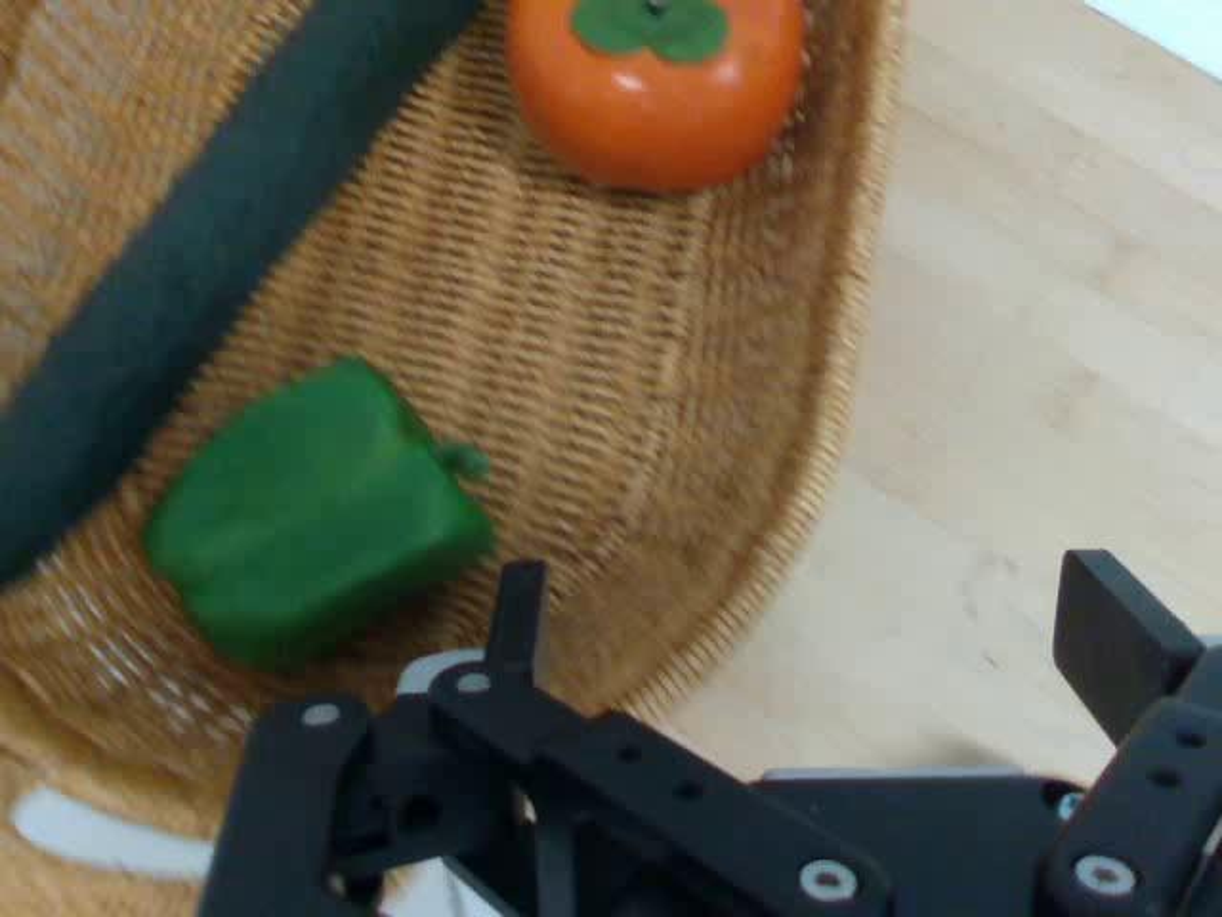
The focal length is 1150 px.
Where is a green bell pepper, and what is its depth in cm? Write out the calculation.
Location: (314, 511)
Edges: (178, 595), (436, 440)
Apparent size = √((436 - 178)² + (595 - 440)²) = 301 px
Actual size ≈ 7.6 cm
Depth = focal length × actual size / apparent size = 1150 × 7.6 / 301 = 29.0 cm
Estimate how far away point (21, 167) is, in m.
0.362
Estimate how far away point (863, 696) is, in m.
0.336
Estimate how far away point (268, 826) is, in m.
0.107
